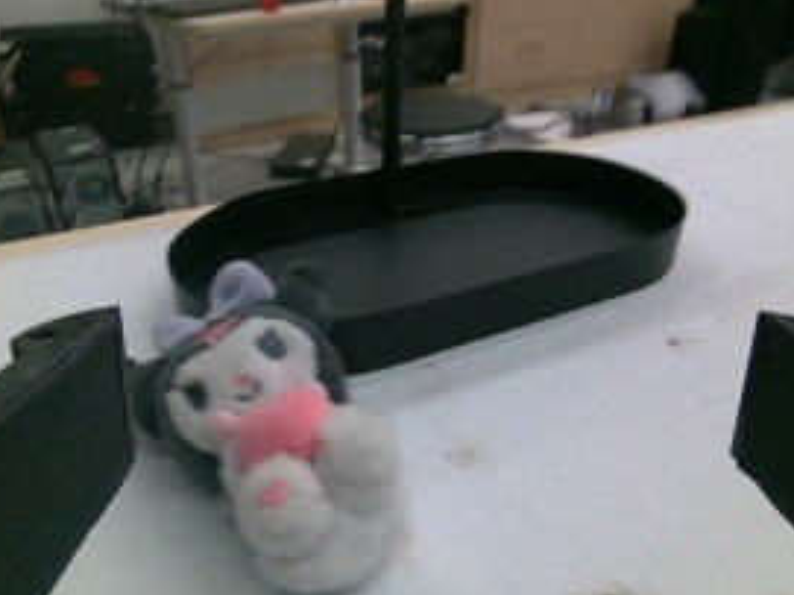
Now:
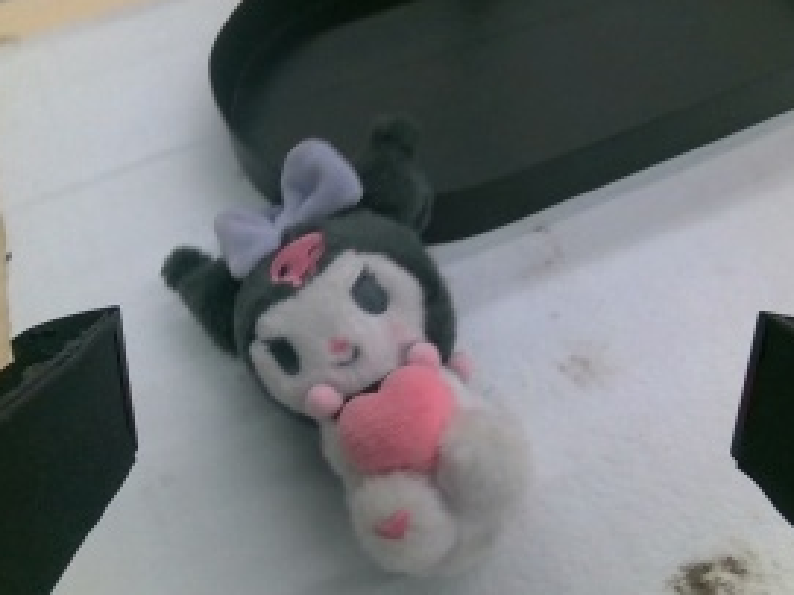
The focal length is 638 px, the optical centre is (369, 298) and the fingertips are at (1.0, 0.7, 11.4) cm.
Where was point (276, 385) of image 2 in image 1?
[186, 420]
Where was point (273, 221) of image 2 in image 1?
[201, 318]
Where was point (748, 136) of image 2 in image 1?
[595, 309]
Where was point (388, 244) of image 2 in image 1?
[290, 317]
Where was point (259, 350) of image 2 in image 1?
[175, 394]
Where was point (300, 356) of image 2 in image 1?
[208, 391]
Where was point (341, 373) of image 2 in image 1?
[243, 404]
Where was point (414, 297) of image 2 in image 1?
[308, 351]
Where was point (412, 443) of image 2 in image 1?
[295, 428]
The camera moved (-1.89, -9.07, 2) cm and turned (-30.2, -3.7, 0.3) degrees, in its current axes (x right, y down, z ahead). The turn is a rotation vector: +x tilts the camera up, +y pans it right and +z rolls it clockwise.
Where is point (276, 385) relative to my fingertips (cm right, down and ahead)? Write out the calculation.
In image 1: (186, 420)
Lens distortion: small
Without the rotation = (186, 420) rotated by (30.2, 3.7, -0.3) degrees = (224, 75)
Disparity in y = 75 - 385 = -310 px
Pixels from centre = 75 - 298 = -223 px
Depth = (focal length * move down - pixels from centre * move ahead) / disparity = (638 * (-9.07) - (-223) * 2) / (-310) = (-5786.66 - (-446)) / (-310) = -5340.66 / (-310) = 17.2 cm
Right of the camera = (x - centre x) * depth / focal length = (276 - 369) * 17.2 / 638 = -2.5 cm
Down from the camera = (y - centre y) * depth / focal length = (385 - 298) * 17.2 / 638 = 2.3 cm
From the fingertips = (right, down, depth) - fingertips = (-2.5, 2.3, 17.2) - (1.0, 0.7, 11.4) = (-3.5, 1.6, 5.8) cm
Between the fingers? no
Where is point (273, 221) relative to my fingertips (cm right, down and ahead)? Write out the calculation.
In image 1: (201, 318)
Lens distortion: small
Without the rotation = (201, 318) rotated by (30.2, 3.7, -0.3) degrees = (225, -43)
Disparity in y = -43 - 221 = -264 px
Pixels from centre = -43 - 298 = -341 px
Depth = (focal length * move down - pixels from centre * move ahead) / disparity = (638 * (-9.07) - (-341) * 2) / (-264) = (-5786.66 - (-682)) / (-264) = -5104.66 / (-264) = 19.3 cm
Right of the camera = (x - centre x) * depth / focal length = (273 - 369) * 19.3 / 638 = -2.9 cm
Down from the camera = (y - centre y) * depth / focal length = (221 - 298) * 19.3 / 638 = -2.3 cm
From the fingertips = (right, down, depth) - fingertips = (-2.9, -2.3, 19.3) - (1.0, 0.7, 11.4) = (-3.9, -3.0, 7.9) cm
Between the fingers? no
